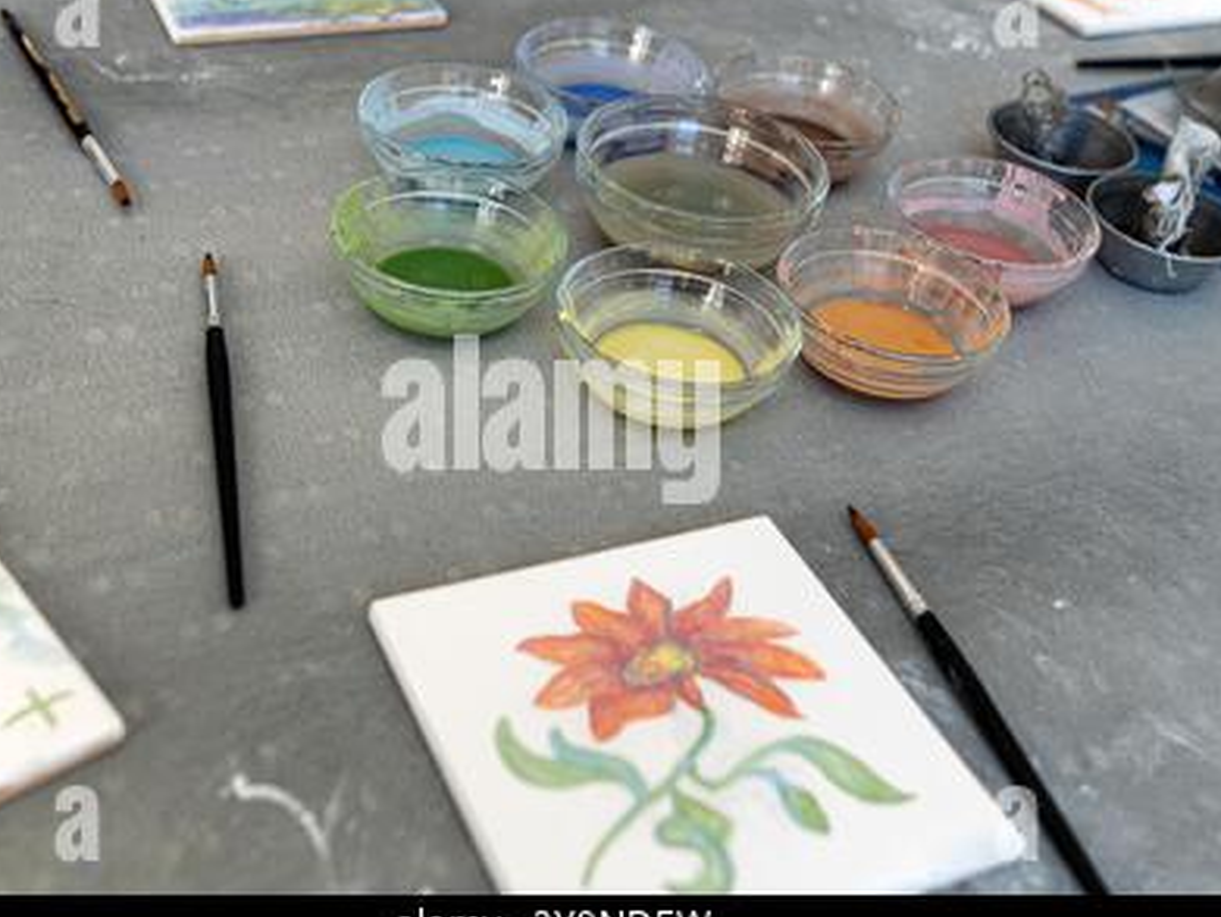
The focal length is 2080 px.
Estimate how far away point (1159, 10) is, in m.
1.03
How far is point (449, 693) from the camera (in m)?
0.59
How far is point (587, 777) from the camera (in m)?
0.58
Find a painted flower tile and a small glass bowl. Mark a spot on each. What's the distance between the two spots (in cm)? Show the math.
Painted flower tile: at (687, 727), depth ≈ 59.5 cm
Small glass bowl: at (699, 179), depth ≈ 81.1 cm
Gap in the image plane ≈ 18.6 cm
Depth gap = 81.1 − 59.5 = 21.6 cm
Total distance = √(gap in the image plane² + depth gap²) = √(18.6² + 21.6²) = 28.5 cm
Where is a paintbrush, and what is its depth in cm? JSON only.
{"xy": [981, 708], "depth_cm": 61.5}
